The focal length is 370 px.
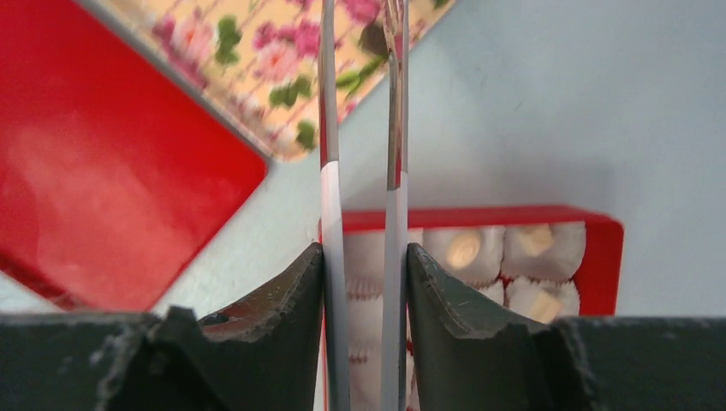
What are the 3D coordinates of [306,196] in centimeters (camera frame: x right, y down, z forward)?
(-5.2, -0.8, 31.9)

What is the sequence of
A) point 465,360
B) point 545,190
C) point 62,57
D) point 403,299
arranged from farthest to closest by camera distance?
point 545,190
point 62,57
point 403,299
point 465,360

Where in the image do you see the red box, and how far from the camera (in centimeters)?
(479, 218), 28.8 centimeters

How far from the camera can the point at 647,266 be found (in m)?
0.382

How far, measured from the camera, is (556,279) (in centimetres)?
34.4

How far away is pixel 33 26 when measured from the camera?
0.267m

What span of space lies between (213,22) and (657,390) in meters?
0.329

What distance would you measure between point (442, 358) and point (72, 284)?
1.141 feet

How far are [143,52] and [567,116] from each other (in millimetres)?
364

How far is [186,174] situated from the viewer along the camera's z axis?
11.79 inches

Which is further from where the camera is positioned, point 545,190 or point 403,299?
point 545,190

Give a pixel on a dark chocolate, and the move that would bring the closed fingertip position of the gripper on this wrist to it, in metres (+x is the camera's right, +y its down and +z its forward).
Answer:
(372,38), offset (0.006, -0.155, 0.150)

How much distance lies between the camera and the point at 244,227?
316mm

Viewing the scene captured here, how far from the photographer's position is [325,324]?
13.1 centimetres

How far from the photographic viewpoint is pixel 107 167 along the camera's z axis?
29.0 cm

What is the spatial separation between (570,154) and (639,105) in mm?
83

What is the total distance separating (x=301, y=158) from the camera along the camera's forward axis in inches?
12.32

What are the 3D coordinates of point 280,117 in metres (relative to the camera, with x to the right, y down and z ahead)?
(-0.070, -0.072, 0.302)

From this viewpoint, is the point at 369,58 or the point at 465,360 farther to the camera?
the point at 369,58
